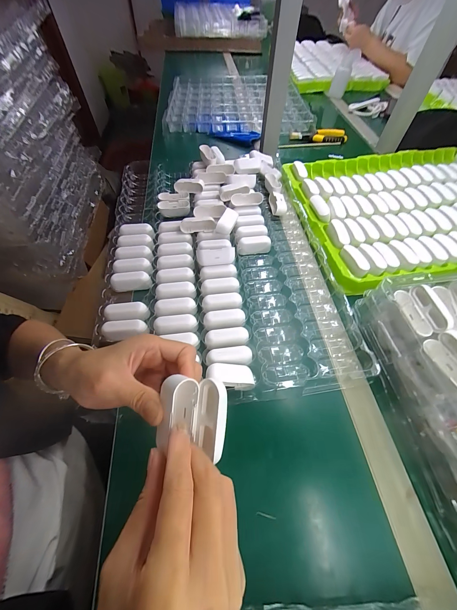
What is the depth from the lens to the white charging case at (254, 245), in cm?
45.3
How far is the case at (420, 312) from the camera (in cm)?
29.8
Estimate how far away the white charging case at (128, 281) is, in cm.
40.7
